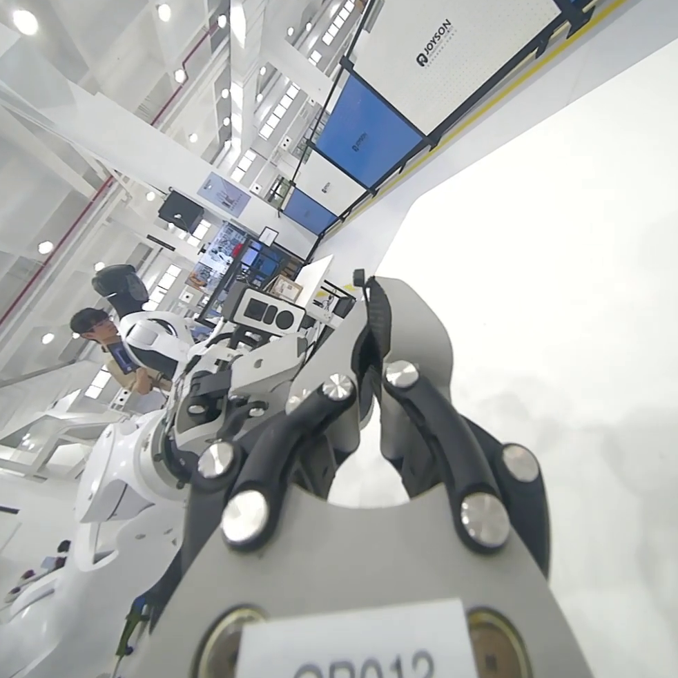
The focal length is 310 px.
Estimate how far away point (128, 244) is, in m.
5.201
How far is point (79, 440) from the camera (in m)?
5.086
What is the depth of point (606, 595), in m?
0.150
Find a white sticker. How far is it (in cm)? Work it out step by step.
Pixel: (418, 644)
Edges: (240, 642), (469, 642)
Apparent span = 469 − 240 = 229 px
Real span ≈ 3.4 cm
Distance = focal length × real span ÷ apparent span = 310 × 3.4 ÷ 229 = 4.6 cm
